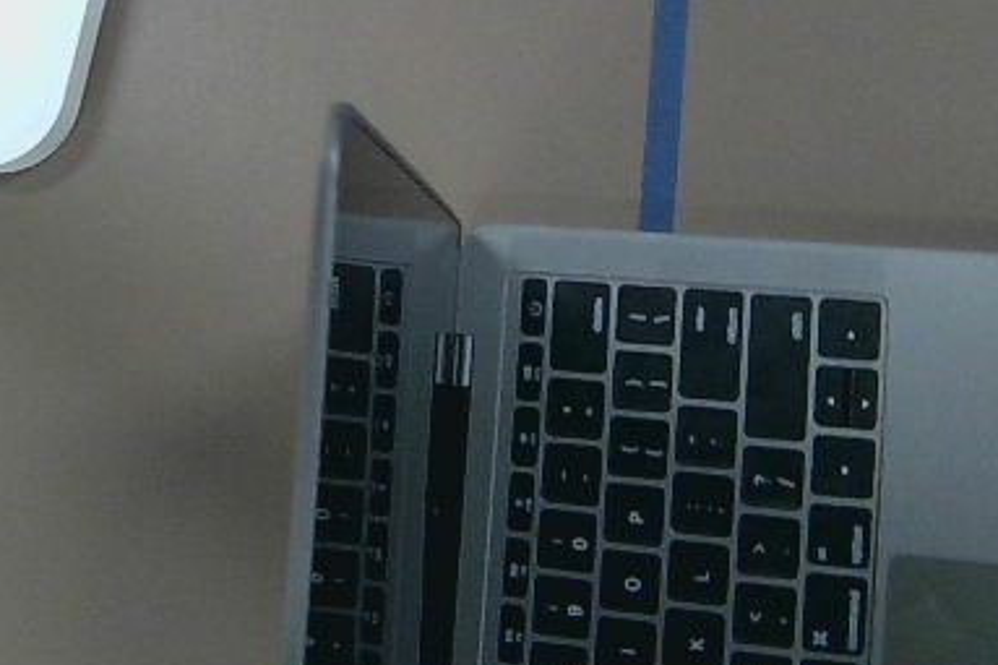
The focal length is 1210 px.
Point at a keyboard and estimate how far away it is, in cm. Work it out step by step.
Pixel: (686, 572)
Edge pixels: (499, 571), (871, 596)
Span in pixels = sqrt((871 - 499)^2 + (596 - 571)^2) = 373 px
Physical span: about 10.2 cm
Distance = focal length * physical span / span in pixels = 1210 * 10.2 / 373 = 33.1 cm
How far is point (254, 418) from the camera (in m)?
0.378
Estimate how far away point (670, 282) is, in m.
0.352
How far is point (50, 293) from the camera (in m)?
0.392
